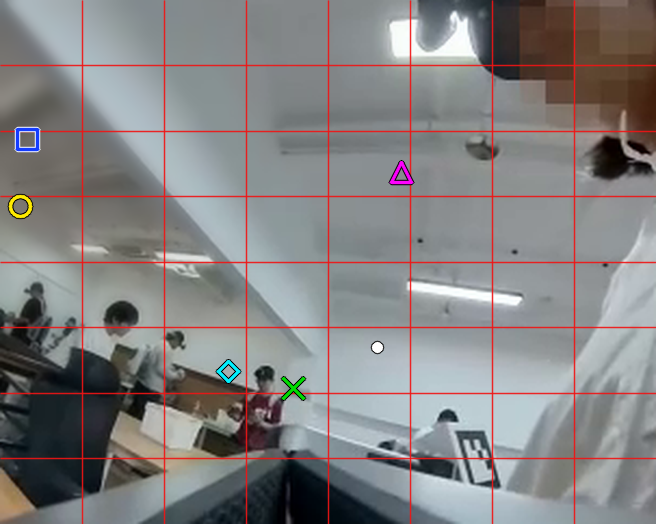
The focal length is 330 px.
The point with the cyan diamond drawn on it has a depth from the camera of 4.75 meters.
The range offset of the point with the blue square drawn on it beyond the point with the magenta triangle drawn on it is 0.57 meters.
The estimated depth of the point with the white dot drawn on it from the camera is 4.55 meters.
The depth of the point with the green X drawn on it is 4.53 meters.
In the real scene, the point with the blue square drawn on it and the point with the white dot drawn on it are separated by 6.13 meters, point to point.
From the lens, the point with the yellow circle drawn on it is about 4.65 meters away.
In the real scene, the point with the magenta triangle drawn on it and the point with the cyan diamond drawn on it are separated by 3.79 meters, point to point.
